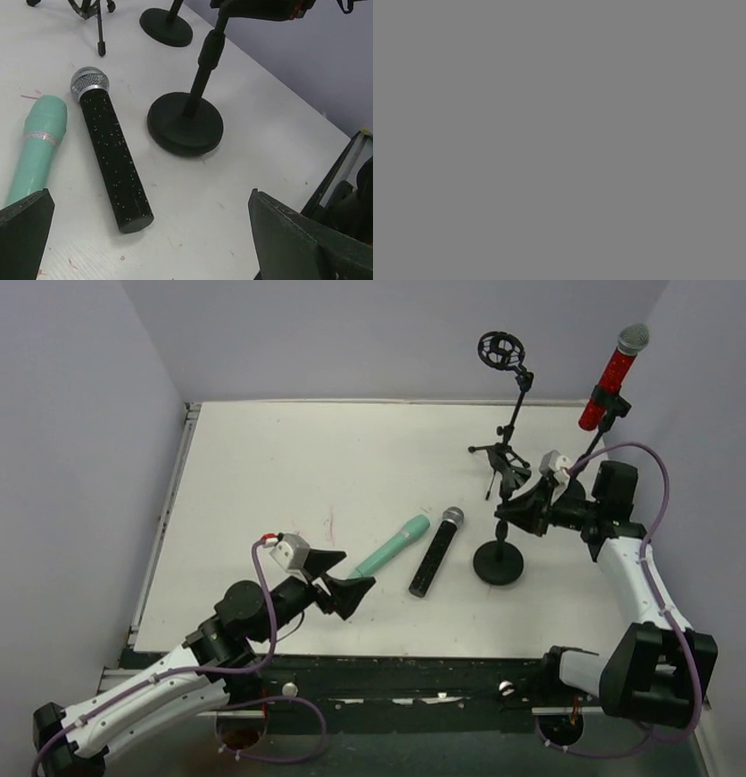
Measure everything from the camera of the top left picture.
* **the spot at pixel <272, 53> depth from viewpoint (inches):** 31.3
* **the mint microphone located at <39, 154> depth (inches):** 13.8
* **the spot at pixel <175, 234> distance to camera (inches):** 15.6
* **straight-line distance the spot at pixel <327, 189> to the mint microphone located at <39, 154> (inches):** 17.6
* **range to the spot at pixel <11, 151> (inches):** 14.9
